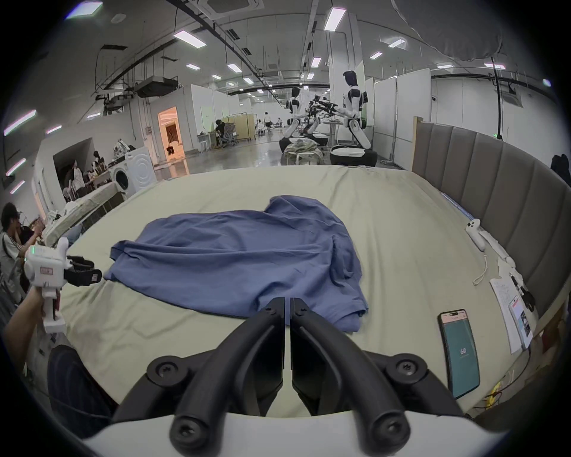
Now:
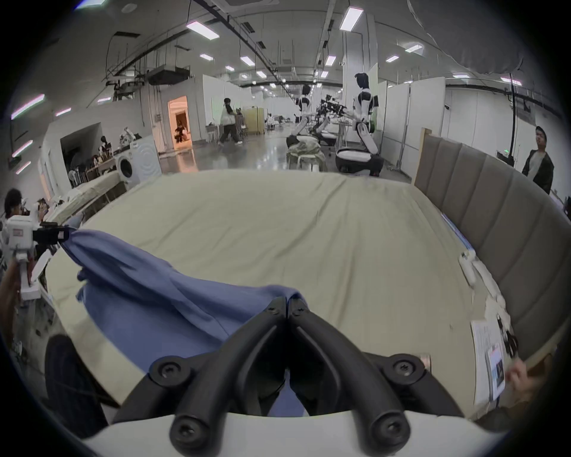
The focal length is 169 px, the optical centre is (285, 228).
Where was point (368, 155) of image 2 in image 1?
[362, 150]
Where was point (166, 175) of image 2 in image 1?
[165, 180]
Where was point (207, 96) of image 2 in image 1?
[196, 106]
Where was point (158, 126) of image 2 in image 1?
[150, 138]
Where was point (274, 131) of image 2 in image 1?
[264, 136]
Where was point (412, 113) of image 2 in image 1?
[401, 106]
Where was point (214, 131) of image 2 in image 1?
[206, 140]
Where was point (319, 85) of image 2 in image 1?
[306, 87]
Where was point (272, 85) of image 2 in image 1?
[259, 91]
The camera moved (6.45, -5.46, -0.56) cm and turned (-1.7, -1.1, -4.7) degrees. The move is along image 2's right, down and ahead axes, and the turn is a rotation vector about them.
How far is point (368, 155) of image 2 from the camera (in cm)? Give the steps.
In image 1: (362, 150)
Lens distortion: too large to triangulate
Depth by eye: about 206.9 cm
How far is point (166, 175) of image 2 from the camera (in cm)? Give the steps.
In image 1: (165, 180)
Lens distortion: too large to triangulate
Depth by eye: about 103.1 cm
